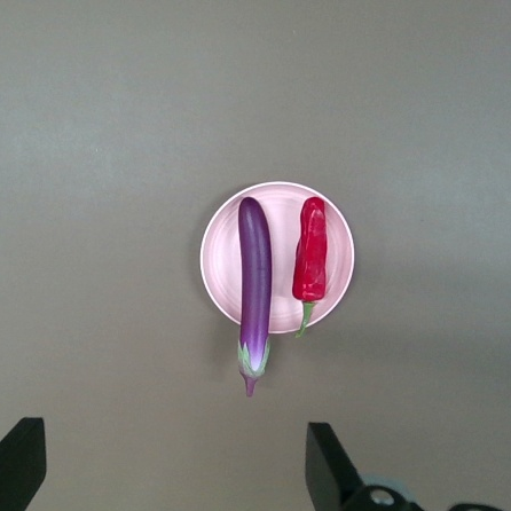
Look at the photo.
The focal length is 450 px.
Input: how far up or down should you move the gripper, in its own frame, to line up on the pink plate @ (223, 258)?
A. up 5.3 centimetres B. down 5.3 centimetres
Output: A.
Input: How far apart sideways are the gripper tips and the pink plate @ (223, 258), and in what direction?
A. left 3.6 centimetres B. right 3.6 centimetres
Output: B.
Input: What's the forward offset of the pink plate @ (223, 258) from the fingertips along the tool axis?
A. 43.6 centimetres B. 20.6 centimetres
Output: A.
